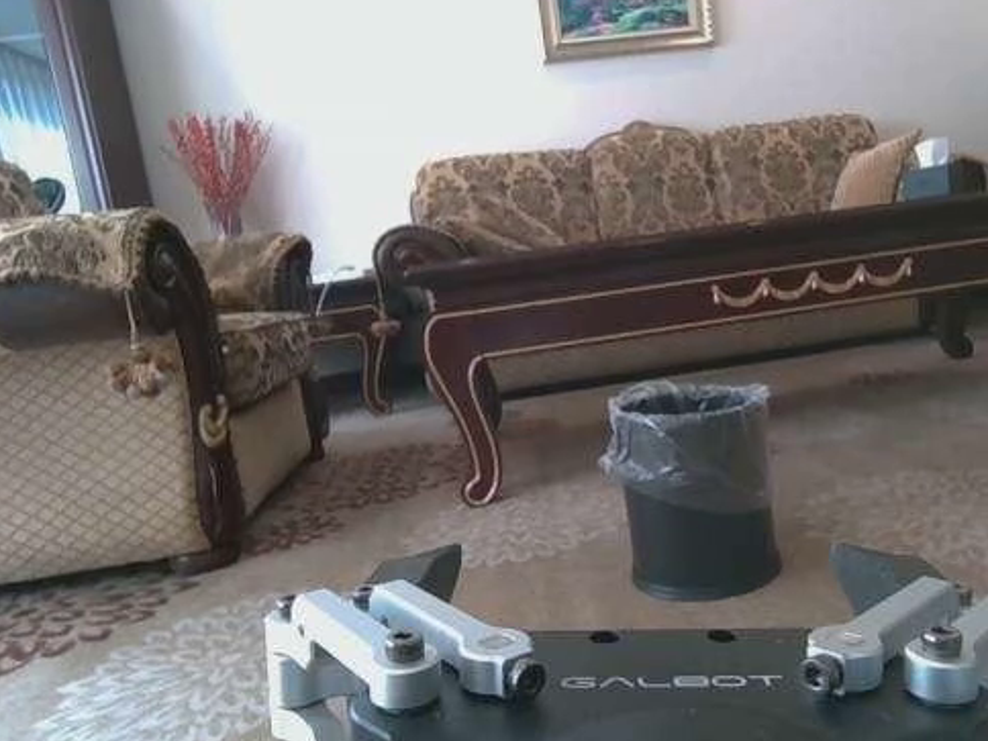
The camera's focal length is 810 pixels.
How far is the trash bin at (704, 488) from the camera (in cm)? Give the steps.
Real span ≈ 20.0 cm
Opposite edges: (626, 495), (768, 484)
Span in the image = √((768 − 626)² + (495 − 484)²) = 142 px
Depth = focal length × real span ÷ span in the image = 810 × 20.0 ÷ 142 = 114.1 cm
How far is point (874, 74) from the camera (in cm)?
382.6
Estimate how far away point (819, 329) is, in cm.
294.1
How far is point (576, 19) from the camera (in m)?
3.616
